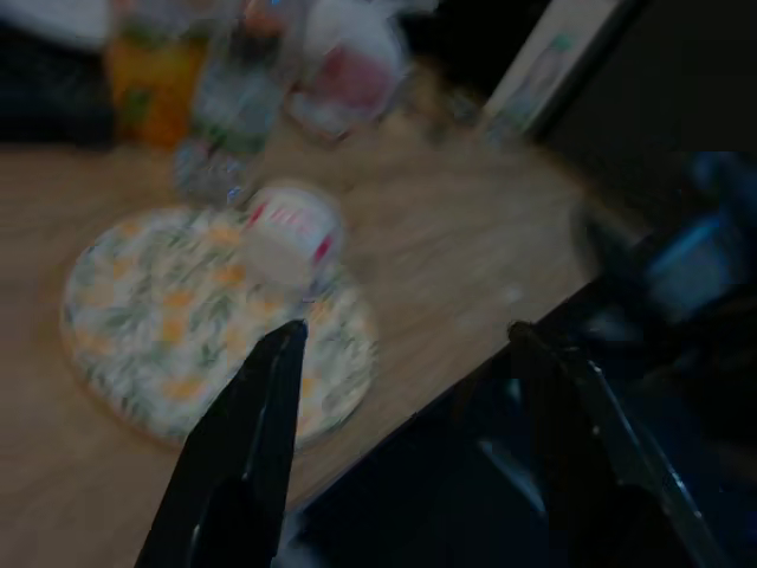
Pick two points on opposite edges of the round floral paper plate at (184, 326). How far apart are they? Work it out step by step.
Actual span ~ 17.5 cm
Endpoints: (62, 324), (375, 330)
Apparent span = sqrt((375 - 62)**2 + (330 - 324)**2) = 313 px
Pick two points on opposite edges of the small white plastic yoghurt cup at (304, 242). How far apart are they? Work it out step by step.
Actual span ~ 6.1 cm
Endpoints: (245, 223), (338, 254)
Apparent span = sqrt((338 - 245)**2 + (254 - 223)**2) = 98 px
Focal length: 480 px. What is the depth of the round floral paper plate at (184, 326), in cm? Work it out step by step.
Depth = focal length * actual span / apparent span = 480 * 17.5 / 313 = 26.8 cm
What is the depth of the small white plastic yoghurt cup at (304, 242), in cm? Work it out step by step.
Depth = focal length * actual span / apparent span = 480 * 6.1 / 98 = 29.9 cm
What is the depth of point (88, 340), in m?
0.232
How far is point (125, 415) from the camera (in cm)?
21.7
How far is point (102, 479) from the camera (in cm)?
19.8
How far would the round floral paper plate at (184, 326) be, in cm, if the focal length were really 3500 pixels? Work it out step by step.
Depth = focal length * actual span / apparent span = 3500 * 17.5 / 313 = 195.7 cm
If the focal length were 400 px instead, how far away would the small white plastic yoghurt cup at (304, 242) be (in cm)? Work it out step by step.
Depth = focal length * actual span / apparent span = 400 * 6.1 / 98 = 24.9 cm
